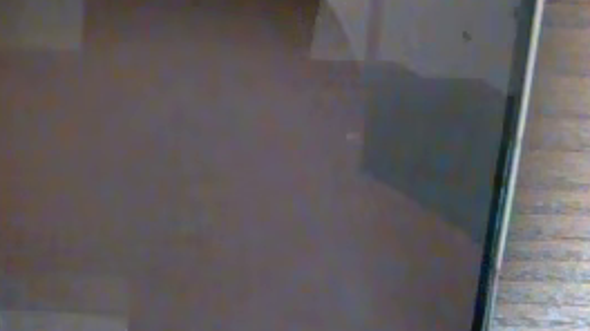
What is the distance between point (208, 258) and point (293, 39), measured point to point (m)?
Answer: approx. 0.026 m
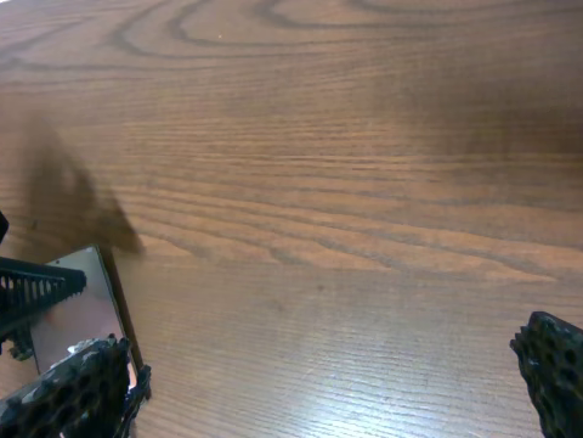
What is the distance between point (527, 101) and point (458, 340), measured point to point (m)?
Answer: approx. 0.178 m
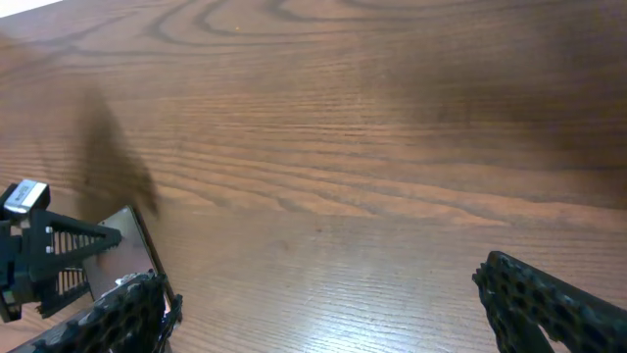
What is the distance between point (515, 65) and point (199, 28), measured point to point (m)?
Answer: approx. 0.377 m
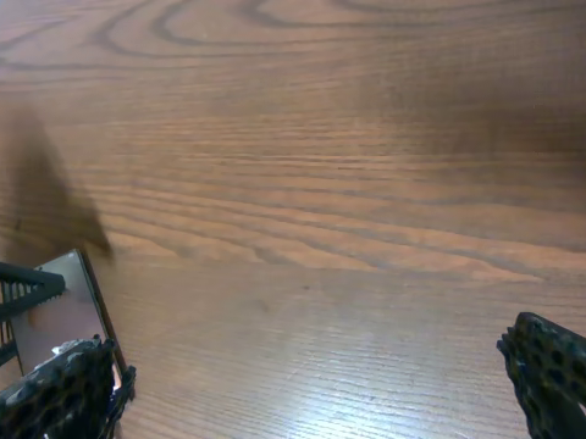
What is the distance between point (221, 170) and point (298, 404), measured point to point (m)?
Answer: approx. 0.207 m
